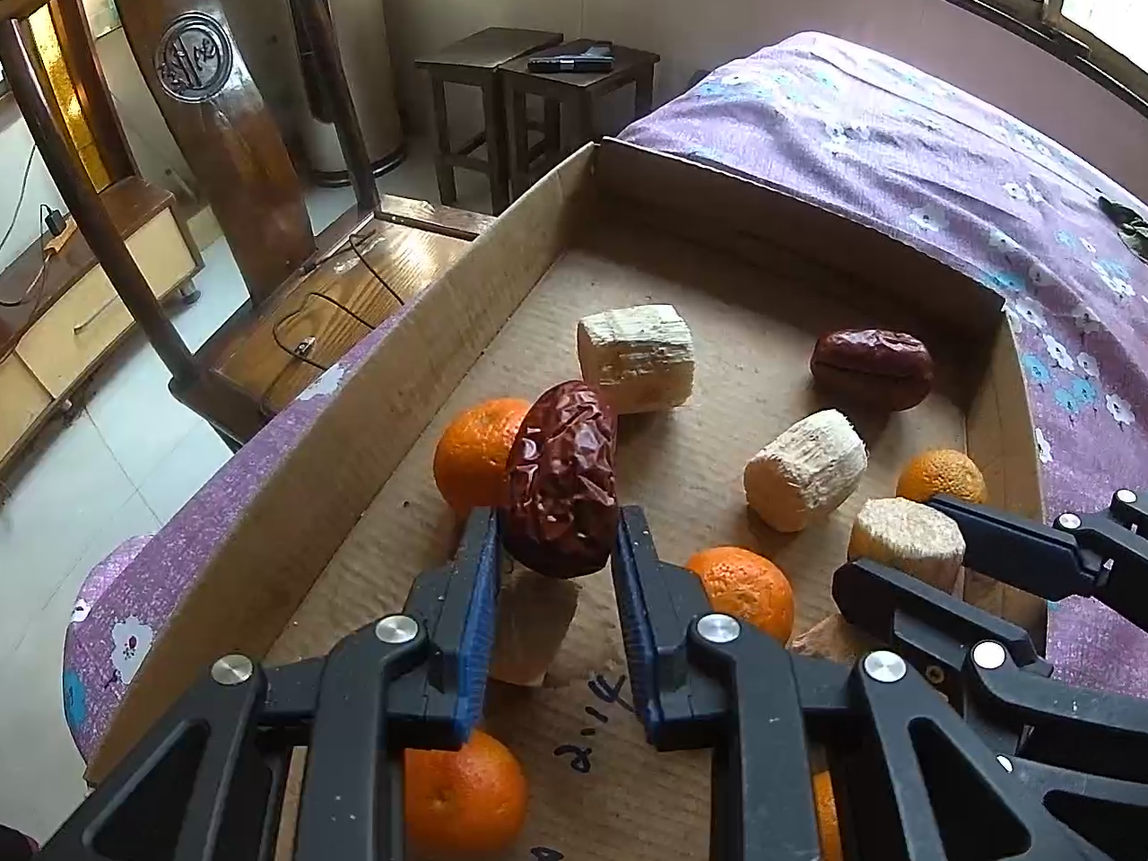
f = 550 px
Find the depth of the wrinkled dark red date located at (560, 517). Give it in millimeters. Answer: 107 mm.
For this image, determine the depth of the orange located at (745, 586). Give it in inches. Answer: 4.6 in.
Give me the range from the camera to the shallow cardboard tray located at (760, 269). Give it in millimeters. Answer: 230 mm.
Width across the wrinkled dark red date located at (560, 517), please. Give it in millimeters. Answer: 22 mm.
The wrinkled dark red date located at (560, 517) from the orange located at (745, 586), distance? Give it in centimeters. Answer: 4.9 cm.
